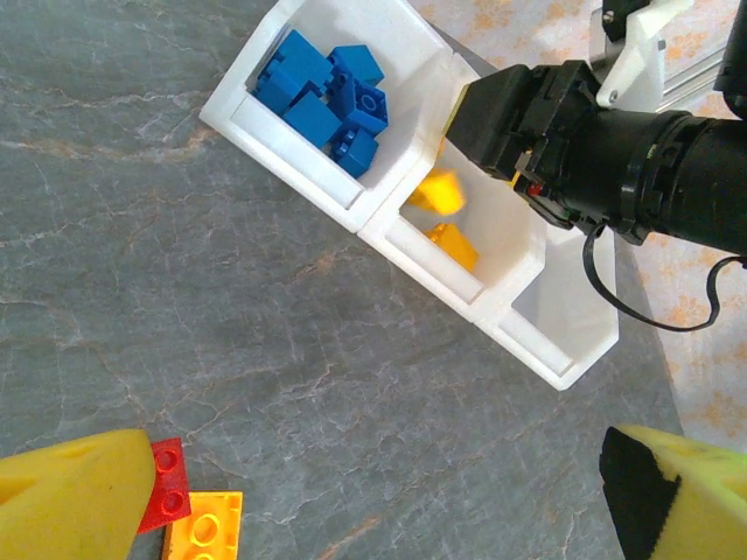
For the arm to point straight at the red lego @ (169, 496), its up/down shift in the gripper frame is 84 mm down.
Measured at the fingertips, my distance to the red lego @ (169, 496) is 129 mm.
